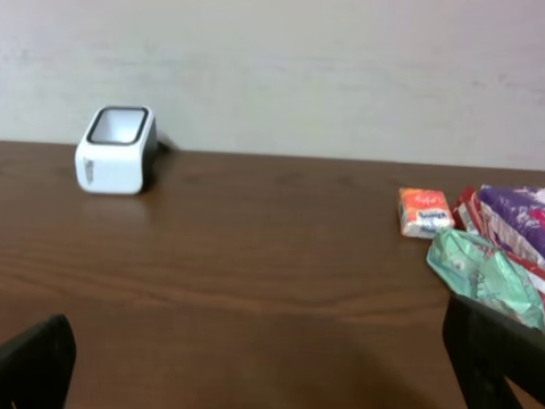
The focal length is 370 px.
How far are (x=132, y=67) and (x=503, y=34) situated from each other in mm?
529

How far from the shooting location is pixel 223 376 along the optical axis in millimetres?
268

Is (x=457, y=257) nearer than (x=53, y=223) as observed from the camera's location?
Yes

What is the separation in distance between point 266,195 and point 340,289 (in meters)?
0.19

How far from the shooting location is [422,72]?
21.44 inches

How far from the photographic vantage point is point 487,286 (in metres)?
0.32

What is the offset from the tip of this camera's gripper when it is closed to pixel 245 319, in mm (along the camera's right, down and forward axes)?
(-17, 64, 221)

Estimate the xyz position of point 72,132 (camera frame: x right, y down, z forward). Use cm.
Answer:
(-34.2, -12.3, 60.3)

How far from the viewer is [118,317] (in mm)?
306

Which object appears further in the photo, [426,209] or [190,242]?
[426,209]

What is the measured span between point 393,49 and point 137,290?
462 mm

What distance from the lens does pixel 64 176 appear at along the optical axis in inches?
20.22

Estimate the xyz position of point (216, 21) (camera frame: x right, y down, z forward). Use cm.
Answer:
(-8.0, -25.9, 51.4)

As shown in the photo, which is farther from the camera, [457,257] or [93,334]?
[457,257]

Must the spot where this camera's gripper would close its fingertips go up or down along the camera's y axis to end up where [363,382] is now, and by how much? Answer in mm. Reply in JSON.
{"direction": "down", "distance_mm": 96}

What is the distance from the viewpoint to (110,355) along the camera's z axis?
275 millimetres

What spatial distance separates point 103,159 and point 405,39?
1.442ft

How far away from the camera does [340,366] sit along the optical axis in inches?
11.19

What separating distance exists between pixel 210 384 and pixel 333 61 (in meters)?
0.46

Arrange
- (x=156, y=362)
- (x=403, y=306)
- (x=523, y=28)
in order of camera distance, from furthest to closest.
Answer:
1. (x=523, y=28)
2. (x=403, y=306)
3. (x=156, y=362)

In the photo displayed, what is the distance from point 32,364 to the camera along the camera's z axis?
0.07m

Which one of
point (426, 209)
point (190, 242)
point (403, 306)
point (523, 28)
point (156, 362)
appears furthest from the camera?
point (523, 28)

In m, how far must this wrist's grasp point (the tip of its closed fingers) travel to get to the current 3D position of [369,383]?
0.22

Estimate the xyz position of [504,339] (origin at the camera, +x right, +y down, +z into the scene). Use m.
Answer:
(0.045, 0.026, 0.074)

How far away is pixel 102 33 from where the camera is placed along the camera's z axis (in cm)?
52.4

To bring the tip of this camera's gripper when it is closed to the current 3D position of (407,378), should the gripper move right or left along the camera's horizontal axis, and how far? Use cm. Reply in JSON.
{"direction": "right", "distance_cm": 10.6}

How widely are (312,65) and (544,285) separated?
0.39 metres
